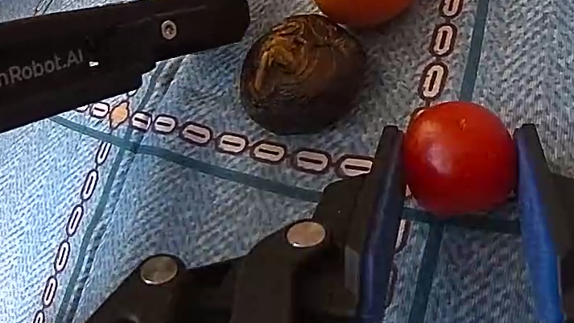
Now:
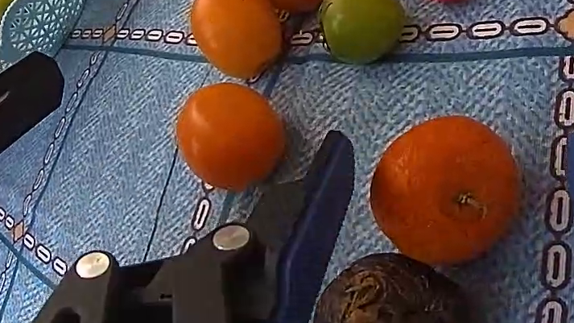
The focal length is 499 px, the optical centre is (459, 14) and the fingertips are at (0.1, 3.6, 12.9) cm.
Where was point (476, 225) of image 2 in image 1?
out of view
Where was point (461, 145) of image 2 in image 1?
out of view
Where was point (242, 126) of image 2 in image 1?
out of view
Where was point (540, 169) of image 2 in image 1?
out of view
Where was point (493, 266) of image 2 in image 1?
[392, 40]
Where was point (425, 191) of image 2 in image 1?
out of view
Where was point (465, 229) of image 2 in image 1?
out of view
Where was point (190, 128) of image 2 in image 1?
out of view
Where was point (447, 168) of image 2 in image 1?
out of view
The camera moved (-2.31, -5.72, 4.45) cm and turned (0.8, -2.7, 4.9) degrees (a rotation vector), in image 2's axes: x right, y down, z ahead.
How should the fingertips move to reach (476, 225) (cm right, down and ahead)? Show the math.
In image 1: out of view, so can't triangulate
Depth by eye ≈ 11.2 cm
Right of the camera ≈ 0.4 cm
Down from the camera ≈ 5.1 cm
Offset = (right, down, depth) − fingertips = (0.4, 5.1, 11.2) − (0.1, 3.6, 12.9) = (0.3, 1.5, -1.7) cm
Between the fingers? yes
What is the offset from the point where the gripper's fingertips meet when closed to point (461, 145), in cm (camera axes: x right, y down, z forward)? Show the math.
In image 1: out of view, so can't triangulate
Depth by eye ≈ 11.7 cm
Right of the camera = (x − centre x) × depth ÷ focal length = (461 − 459) × 11.7 ÷ 499 = 0.0 cm
Down from the camera = (y − centre y) × depth ÷ focal length = (145 − 14) × 11.7 ÷ 499 = 3.1 cm
Offset = (right, down, depth) − fingertips = (0.0, 3.1, 11.7) − (0.1, 3.6, 12.9) = (-0.1, -0.5, -1.2) cm
Between the fingers? yes
